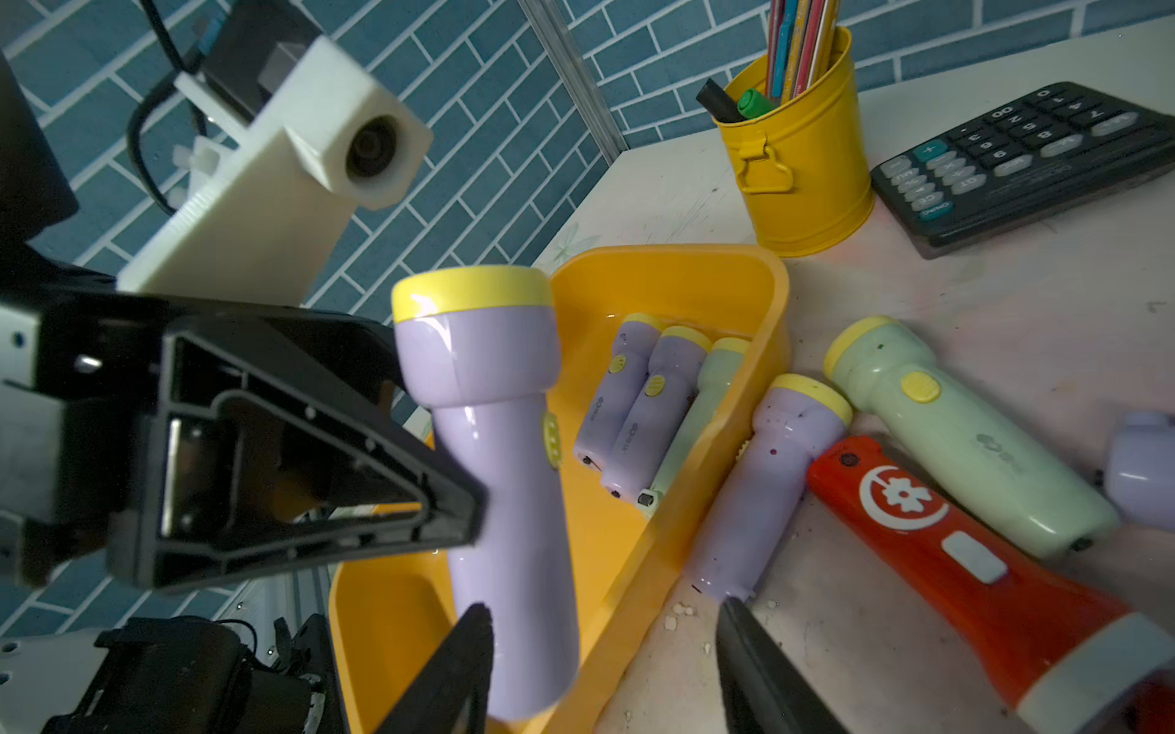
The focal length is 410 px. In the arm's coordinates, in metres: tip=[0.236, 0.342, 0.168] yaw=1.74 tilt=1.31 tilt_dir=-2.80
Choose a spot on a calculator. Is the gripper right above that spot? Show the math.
Calculator: at (1062, 146)
Spot straight below the gripper: (785, 726)
Error right in the picture ≈ 0.243 m
Error up in the picture ≈ 0.236 m
Picture right, in the arm's axes = (cos(yaw), sin(yaw)) = (cos(1.74), sin(1.74)) = (-0.168, 0.986)
Picture up, in the arm's axes = (-sin(yaw), cos(yaw)) = (-0.986, -0.168)
Move = error right × picture right + error up × picture up = 0.243 × (-0.168, 0.986) + 0.236 × (-0.986, -0.168) = (-0.274, 0.200) m
Goal = tip + move = (0.236, 0.342) + (-0.274, 0.200) = (-0.038, 0.542) m
Distance to move = √((-0.274)² + 0.200²) = 0.339 m
Lined up (within 0.02 m)? 0.339 ≥ 0.02, so no
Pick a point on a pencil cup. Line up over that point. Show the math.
Pencil cup: at (797, 151)
Spot straight below the gripper: (785, 726)
Error right in the picture ≈ 0.119 m
Error up in the picture ≈ 0.272 m
Picture right, in the arm's axes = (cos(yaw), sin(yaw)) = (cos(1.74), sin(1.74)) = (-0.168, 0.986)
Picture up, in the arm's axes = (-sin(yaw), cos(yaw)) = (-0.986, -0.168)
Move = error right × picture right + error up × picture up = 0.119 × (-0.168, 0.986) + 0.272 × (-0.986, -0.168) = (-0.288, 0.072) m
Goal = tip + move = (0.236, 0.342) + (-0.288, 0.072) = (-0.052, 0.414) m
Distance to move = √((-0.288)² + 0.072²) = 0.297 m
Lined up already (within 0.02 m)? 0.297 ≥ 0.02, so no
